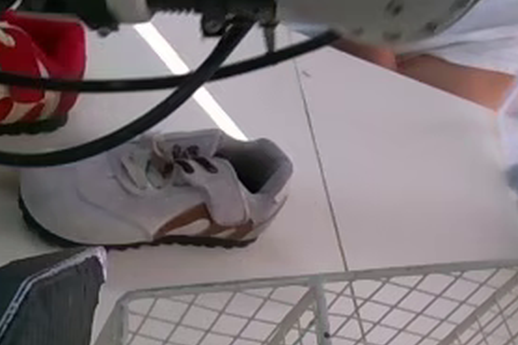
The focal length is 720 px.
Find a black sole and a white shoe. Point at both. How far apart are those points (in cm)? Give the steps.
Black sole: at (204, 241), depth ≈ 45.0 cm
White shoe: at (204, 187), depth ≈ 41.4 cm
Difference across the image ≈ 3.0 cm
Depth difference = 45.0 - 41.4 = 3.6 cm
Distance = sqrt(difference across the image^2 + depth difference^2) = sqrt(3.0^2 + 3.6^2) = 4.7 cm
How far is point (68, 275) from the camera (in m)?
0.089
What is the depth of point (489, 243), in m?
0.623
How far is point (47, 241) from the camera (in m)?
0.398
